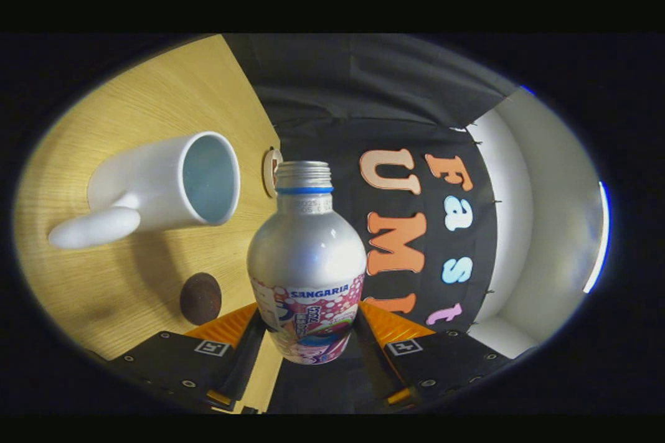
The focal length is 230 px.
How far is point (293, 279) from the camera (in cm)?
8.6
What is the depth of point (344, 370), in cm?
79.4
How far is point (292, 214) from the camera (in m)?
0.094
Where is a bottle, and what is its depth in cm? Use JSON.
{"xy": [307, 259], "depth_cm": 8.6}
